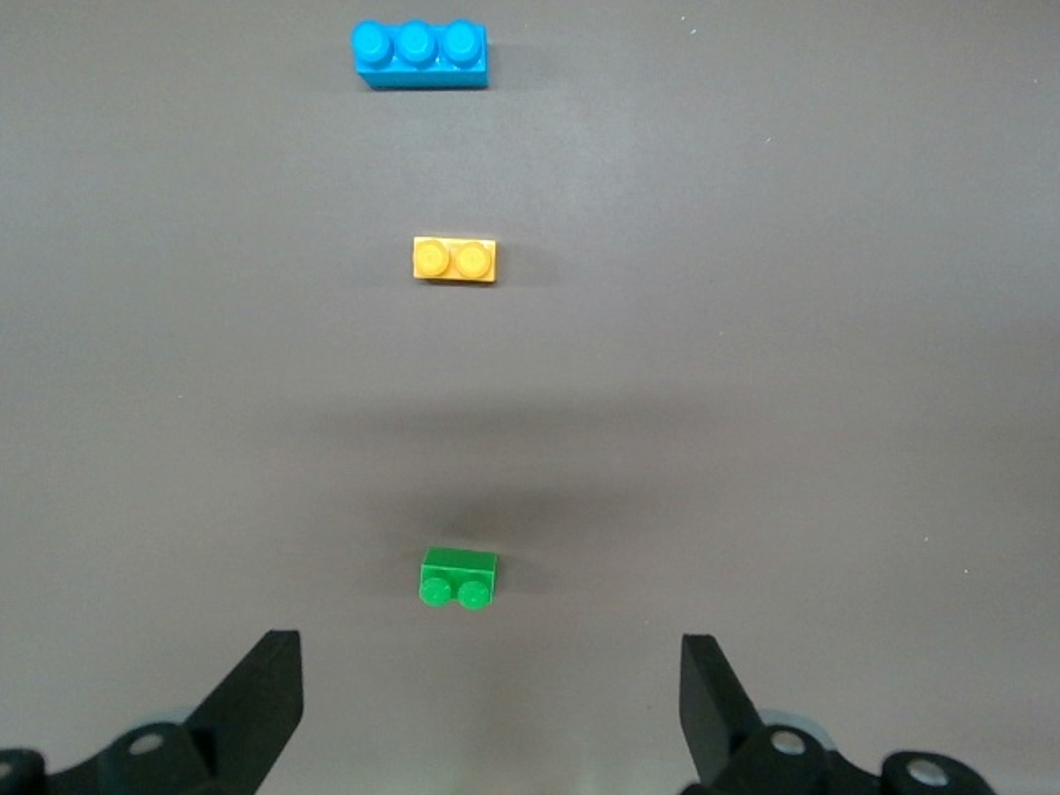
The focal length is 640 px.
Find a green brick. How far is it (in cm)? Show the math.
Pixel: (461, 575)
Endpoints: (422, 575), (494, 581)
Size in the image = √((494 − 422)² + (581 − 575)²) = 72 px
Physical size ≈ 6.2 cm
Depth = focal length × physical size ÷ size in the image = 640 × 6.2 ÷ 72 = 55.1 cm
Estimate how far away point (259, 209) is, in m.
0.52
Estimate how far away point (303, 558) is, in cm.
58.2
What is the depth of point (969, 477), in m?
0.57
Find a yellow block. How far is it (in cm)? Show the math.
Pixel: (439, 257)
Endpoints: (412, 257), (493, 261)
Size in the image = √((493 − 412)² + (261 − 257)²) = 81 px
Physical size ≈ 6.1 cm
Depth = focal length × physical size ÷ size in the image = 640 × 6.1 ÷ 81 = 48.2 cm
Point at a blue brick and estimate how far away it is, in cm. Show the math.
Pixel: (414, 53)
Endpoints: (353, 54), (487, 54)
Size in the image = 487 − 353 = 134 px
Physical size ≈ 9.4 cm
Depth = focal length × physical size ÷ size in the image = 640 × 9.4 ÷ 134 = 44.9 cm
